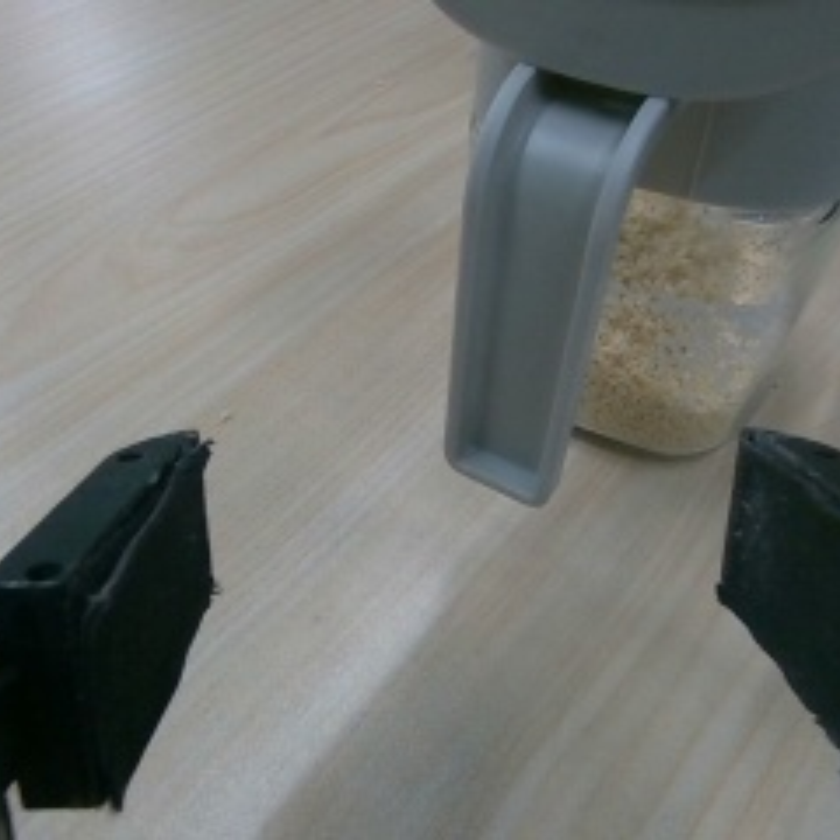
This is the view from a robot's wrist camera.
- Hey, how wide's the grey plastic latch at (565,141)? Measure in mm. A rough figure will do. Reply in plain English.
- Just about 22 mm.
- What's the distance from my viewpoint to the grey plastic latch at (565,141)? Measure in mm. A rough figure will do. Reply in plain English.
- Roughly 106 mm from the viewpoint.
